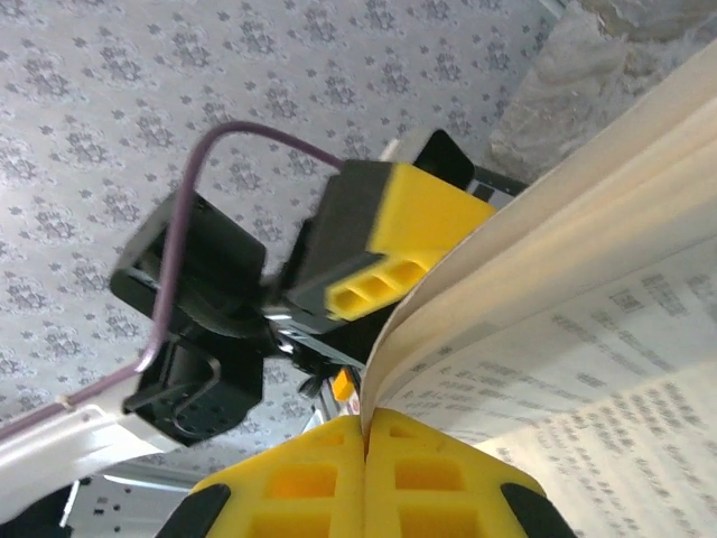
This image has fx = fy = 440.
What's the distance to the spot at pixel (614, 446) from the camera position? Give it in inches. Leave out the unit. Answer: 5.3
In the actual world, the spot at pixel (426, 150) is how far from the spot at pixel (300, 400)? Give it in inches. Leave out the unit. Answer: 27.4
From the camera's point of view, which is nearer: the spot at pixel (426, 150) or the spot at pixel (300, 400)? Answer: spot at pixel (426, 150)
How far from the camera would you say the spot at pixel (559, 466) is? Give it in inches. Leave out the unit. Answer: 5.7
